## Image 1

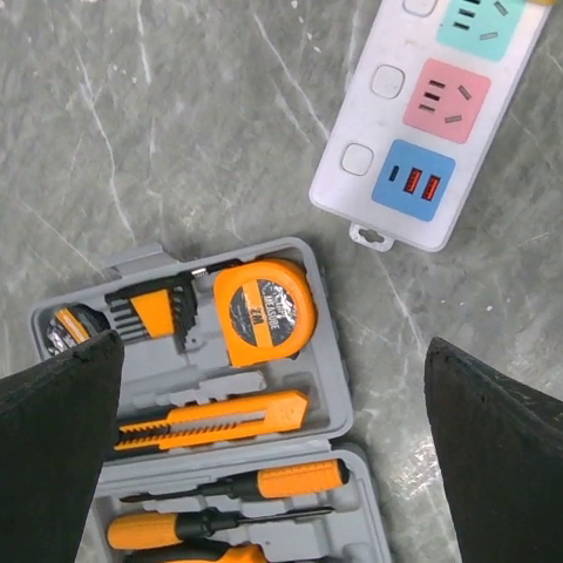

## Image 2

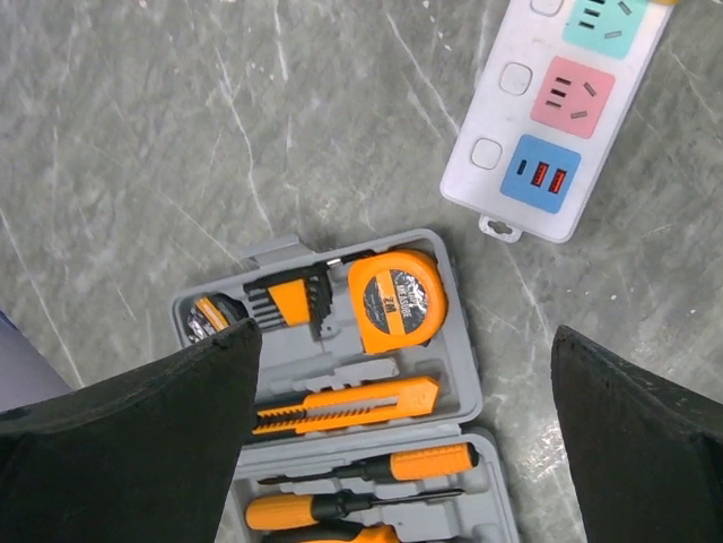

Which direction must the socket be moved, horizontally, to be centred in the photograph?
left
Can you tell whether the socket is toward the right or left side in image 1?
right
